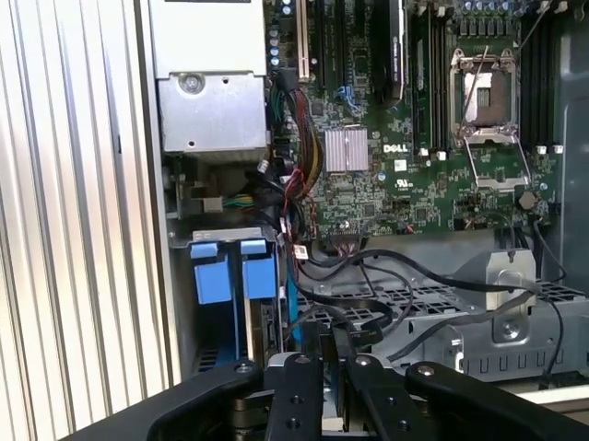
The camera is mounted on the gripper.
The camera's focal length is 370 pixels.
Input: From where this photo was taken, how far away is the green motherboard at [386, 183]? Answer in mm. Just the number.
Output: 389
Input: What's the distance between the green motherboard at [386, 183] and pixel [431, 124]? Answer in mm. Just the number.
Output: 74
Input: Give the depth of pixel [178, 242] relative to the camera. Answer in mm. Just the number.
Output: 239
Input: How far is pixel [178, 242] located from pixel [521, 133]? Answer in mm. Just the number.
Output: 380
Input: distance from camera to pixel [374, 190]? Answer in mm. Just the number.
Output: 388
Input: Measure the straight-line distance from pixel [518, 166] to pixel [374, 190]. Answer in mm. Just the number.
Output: 170
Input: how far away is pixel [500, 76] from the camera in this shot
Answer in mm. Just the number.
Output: 393
